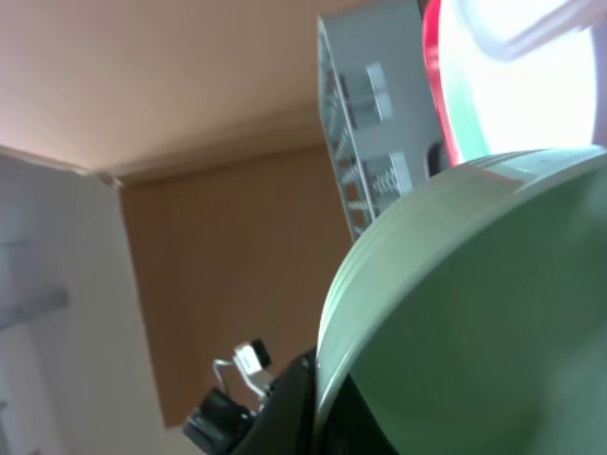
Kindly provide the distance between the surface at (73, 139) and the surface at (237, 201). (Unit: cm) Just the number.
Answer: 41.9
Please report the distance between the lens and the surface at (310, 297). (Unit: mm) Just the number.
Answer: 1097
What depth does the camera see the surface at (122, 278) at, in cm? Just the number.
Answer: 262.4
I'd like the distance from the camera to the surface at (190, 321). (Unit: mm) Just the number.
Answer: 1115
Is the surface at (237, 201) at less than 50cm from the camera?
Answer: Nope
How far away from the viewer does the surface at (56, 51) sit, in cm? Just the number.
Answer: 58.0
